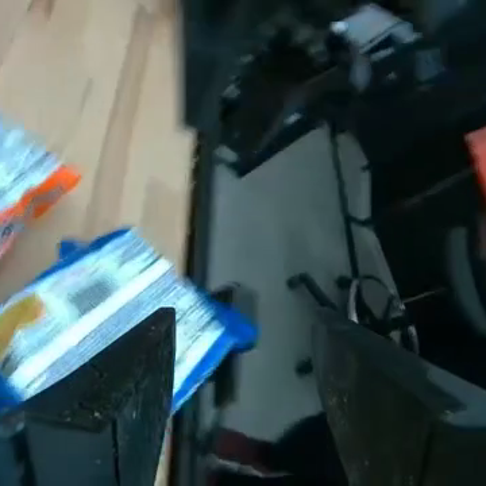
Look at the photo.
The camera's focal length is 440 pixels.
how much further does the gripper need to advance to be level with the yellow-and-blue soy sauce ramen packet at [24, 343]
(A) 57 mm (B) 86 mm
(B) 86 mm
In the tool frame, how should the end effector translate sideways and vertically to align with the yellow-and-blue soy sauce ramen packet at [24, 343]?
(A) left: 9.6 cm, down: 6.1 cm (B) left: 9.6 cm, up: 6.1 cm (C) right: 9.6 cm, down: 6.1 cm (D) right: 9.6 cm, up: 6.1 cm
(A) left: 9.6 cm, down: 6.1 cm
